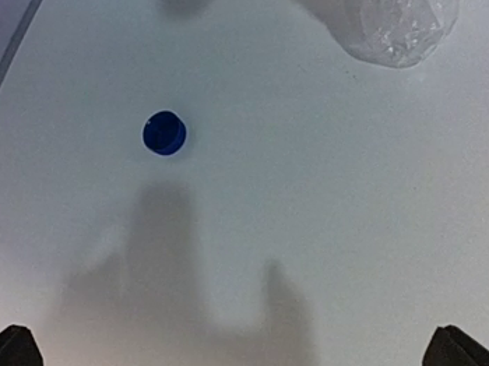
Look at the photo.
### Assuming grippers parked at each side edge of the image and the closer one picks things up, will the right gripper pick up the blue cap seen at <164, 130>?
no

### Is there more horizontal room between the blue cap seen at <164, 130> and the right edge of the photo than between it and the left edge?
yes

